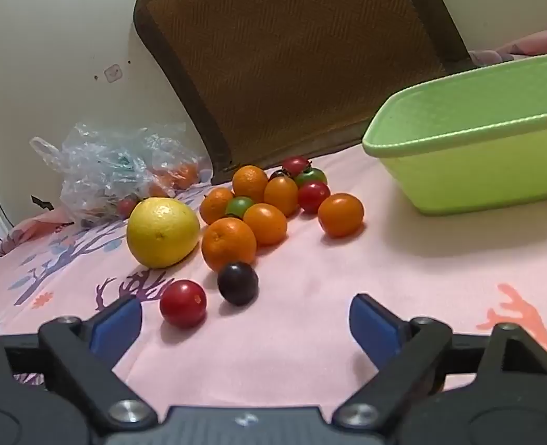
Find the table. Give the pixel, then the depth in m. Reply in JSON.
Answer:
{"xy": [461, 279], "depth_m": 0.174}

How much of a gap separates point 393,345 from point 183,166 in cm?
52.5

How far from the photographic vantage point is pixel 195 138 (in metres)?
0.60

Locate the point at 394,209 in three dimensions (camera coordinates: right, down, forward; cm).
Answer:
(8.4, -0.8, 26.0)

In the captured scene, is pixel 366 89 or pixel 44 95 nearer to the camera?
pixel 366 89

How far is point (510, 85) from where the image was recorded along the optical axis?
28.7cm

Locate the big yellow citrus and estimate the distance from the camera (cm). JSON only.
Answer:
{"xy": [162, 232], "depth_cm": 30.6}

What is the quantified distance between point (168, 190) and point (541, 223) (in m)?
0.49

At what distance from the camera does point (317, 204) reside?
30.3 cm

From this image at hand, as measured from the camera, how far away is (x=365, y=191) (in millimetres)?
306

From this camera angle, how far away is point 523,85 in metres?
0.28

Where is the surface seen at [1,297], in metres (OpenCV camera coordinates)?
(-0.388, 0.114, 0.453)

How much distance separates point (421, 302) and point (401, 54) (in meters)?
0.37

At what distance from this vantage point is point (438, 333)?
0.09 metres

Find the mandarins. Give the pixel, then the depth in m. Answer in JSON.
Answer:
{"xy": [228, 242], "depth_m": 0.259}

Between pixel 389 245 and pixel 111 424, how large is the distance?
19.9 centimetres

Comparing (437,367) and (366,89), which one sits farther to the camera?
(366,89)

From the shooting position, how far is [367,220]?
0.864ft

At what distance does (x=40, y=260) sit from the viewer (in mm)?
545

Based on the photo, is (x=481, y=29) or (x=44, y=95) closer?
(x=481, y=29)
